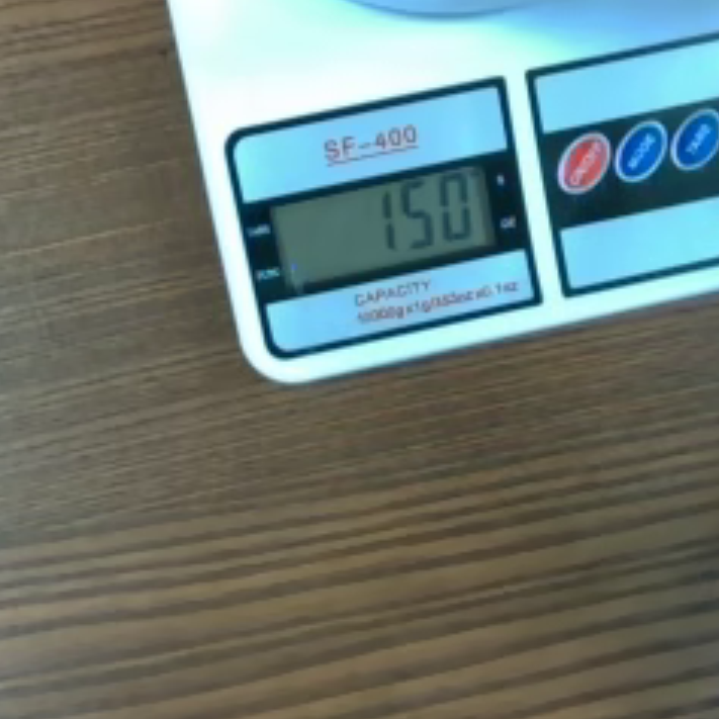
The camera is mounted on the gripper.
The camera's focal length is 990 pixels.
In the real world, how wide is the display at 401,222 (centimeters)? Just the number. 2.0
Need to know how long the display at 401,222 is before moving on. (Unit: centimeters) Just the number. 5.1
Checking: how far is the scale at 514,150 from my camera right now (centimeters)? Just the number. 23.6
